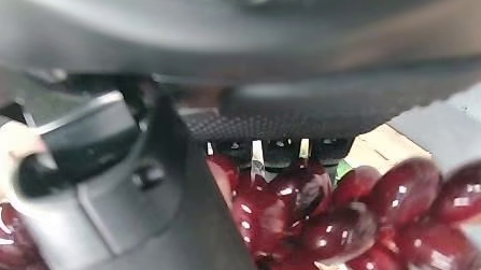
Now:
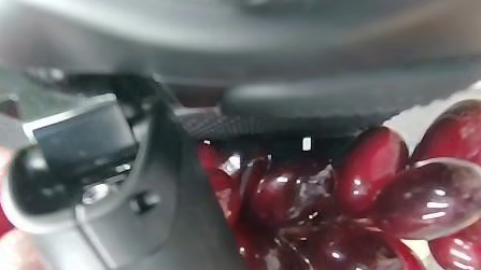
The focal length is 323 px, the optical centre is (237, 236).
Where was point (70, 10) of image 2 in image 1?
on the gripper
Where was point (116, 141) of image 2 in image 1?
moved
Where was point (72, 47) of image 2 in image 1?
on the gripper
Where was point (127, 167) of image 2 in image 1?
moved
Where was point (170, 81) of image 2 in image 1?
on the gripper
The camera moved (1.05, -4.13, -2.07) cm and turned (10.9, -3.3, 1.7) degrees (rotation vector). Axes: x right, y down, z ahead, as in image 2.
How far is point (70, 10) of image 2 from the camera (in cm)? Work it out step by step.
Same point in image 1: it moves with the camera, so can't triangulate
Depth by eye: about 3.8 cm
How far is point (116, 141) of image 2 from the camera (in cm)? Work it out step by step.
Same point in image 1: it moved, so can't triangulate
Depth by eye: about 5.4 cm
